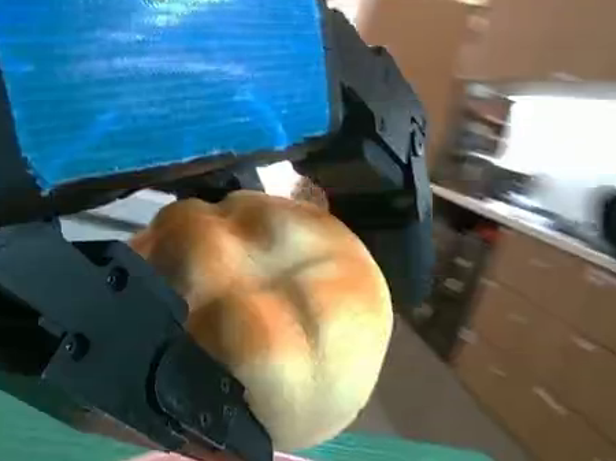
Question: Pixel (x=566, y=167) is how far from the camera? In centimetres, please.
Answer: 253.1 cm

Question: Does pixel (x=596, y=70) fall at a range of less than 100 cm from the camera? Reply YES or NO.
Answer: NO

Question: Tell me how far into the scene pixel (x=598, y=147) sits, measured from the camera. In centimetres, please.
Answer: 236.2 cm

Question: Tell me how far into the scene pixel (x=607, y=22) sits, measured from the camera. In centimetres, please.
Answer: 211.3 cm

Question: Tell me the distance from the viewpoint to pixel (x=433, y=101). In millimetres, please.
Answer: 3147 mm

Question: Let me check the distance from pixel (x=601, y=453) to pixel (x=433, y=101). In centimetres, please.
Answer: 212.5 cm

